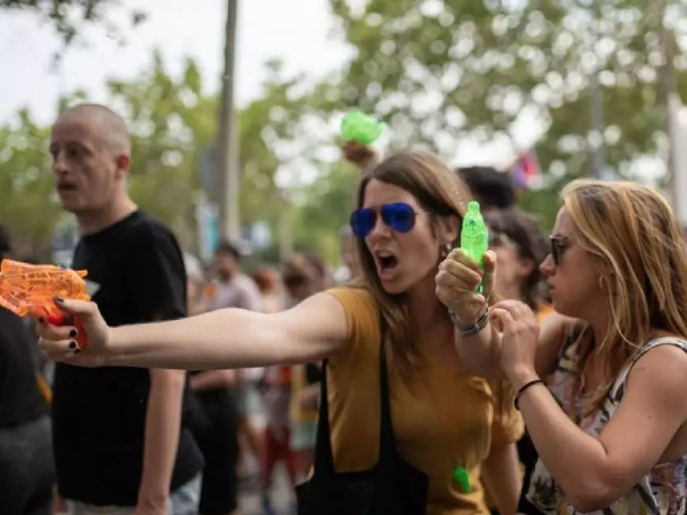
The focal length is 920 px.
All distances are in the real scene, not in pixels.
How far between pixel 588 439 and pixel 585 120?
743 inches

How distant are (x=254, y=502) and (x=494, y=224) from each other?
5389 millimetres

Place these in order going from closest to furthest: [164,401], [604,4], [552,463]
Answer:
[552,463] → [164,401] → [604,4]

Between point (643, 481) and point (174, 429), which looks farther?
point (174, 429)

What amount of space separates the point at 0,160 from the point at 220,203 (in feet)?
14.2

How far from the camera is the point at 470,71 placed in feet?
55.9

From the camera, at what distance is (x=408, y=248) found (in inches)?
101

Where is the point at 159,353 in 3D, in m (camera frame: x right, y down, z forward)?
(-0.39, 0.20, 1.92)

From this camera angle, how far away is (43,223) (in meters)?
5.25

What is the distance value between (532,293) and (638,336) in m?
1.86

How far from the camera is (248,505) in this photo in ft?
27.6

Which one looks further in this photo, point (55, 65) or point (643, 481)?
point (55, 65)

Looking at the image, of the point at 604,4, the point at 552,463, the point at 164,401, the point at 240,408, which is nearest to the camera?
the point at 552,463

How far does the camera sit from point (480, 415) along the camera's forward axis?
8.45 feet

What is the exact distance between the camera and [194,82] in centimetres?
1872

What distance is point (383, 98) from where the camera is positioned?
653 inches

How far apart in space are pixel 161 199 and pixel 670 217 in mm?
21629

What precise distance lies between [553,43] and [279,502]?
11845 mm

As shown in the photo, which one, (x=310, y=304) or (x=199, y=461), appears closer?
(x=310, y=304)

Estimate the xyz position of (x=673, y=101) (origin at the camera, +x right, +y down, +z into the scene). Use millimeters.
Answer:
(4134, -1961, 11508)

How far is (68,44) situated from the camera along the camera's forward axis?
2765 mm

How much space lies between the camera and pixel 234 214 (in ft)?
26.7

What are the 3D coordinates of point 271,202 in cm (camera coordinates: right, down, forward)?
(-298, -228, 3801)
